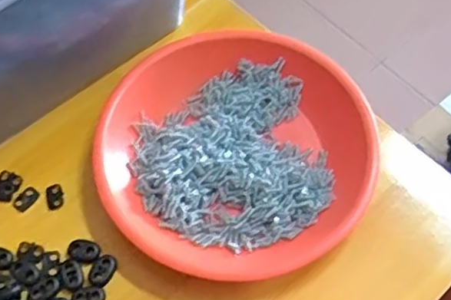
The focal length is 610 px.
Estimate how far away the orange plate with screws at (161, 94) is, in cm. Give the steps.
Edge pixels: (92, 155), (379, 155)
True size ≈ 20.7 cm
Size in the image = 379 − 92 = 287 px
Depth = focal length × true size / size in the image = 610 × 20.7 / 287 = 44.0 cm
